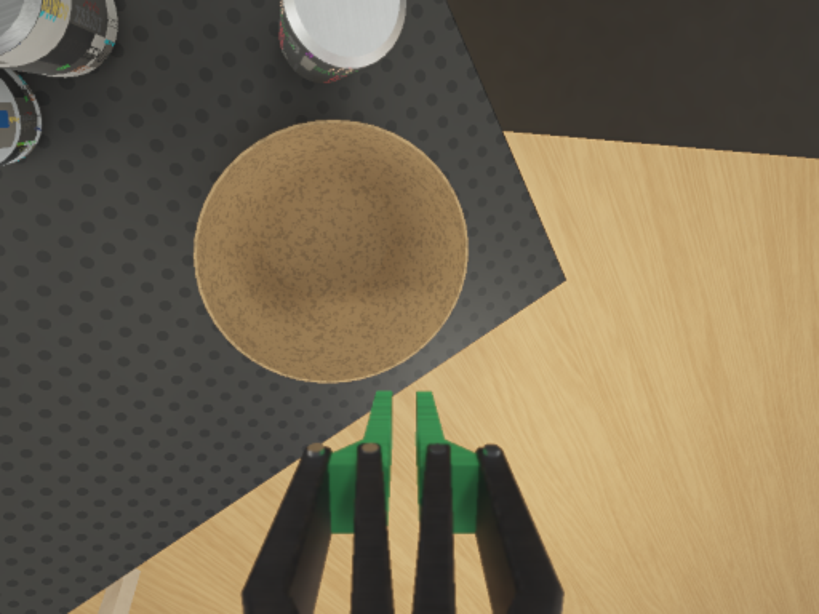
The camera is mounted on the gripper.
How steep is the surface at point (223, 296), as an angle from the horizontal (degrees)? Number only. 76
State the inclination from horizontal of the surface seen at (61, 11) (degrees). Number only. 90
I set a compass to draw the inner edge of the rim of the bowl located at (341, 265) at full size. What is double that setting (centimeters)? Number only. 16.4
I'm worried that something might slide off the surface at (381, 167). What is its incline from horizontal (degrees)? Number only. 59
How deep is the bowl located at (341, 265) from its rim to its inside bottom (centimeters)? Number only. 8.1
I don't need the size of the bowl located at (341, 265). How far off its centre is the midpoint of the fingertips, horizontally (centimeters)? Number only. 2.0
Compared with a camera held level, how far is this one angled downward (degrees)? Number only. 63
